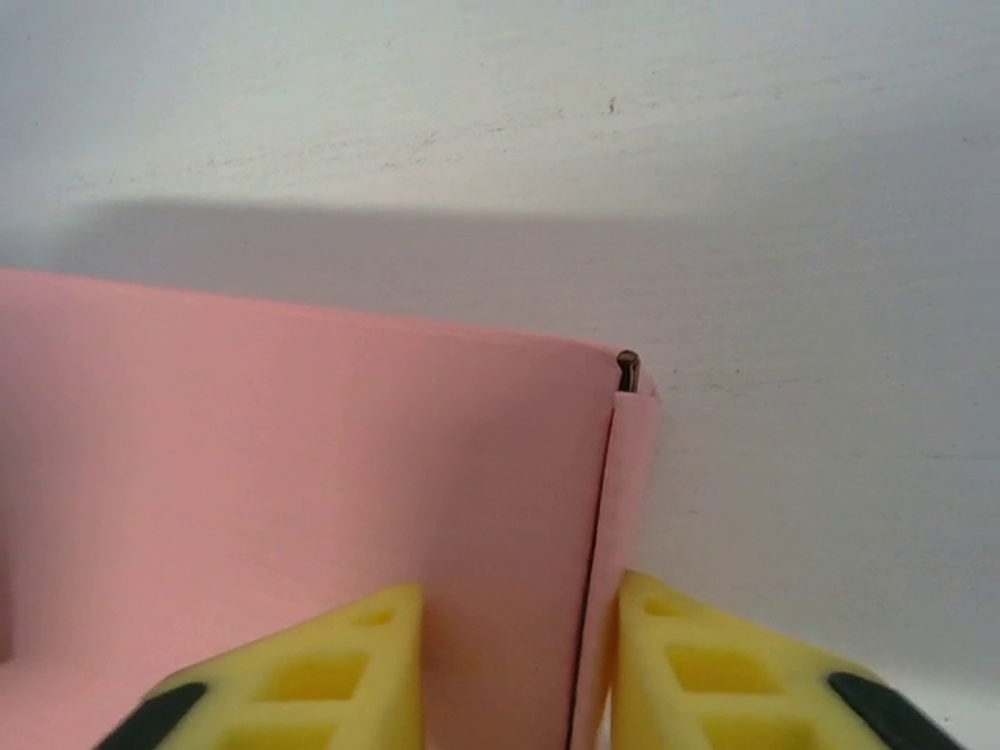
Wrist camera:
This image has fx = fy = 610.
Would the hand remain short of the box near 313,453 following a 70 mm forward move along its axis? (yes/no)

no

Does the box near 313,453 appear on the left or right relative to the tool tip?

left

